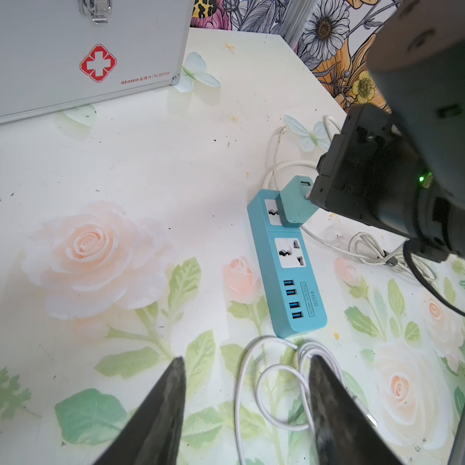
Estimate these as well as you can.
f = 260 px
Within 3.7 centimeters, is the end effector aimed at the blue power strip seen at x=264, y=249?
no
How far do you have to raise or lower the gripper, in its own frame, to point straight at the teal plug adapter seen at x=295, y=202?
down by 2.2 centimeters
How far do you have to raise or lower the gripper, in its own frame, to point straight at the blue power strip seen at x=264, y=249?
down by 7.2 centimeters
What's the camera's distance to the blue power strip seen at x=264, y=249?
30.3 centimeters
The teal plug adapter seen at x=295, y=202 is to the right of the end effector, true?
yes
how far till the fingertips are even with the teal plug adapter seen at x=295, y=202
20.8 centimeters
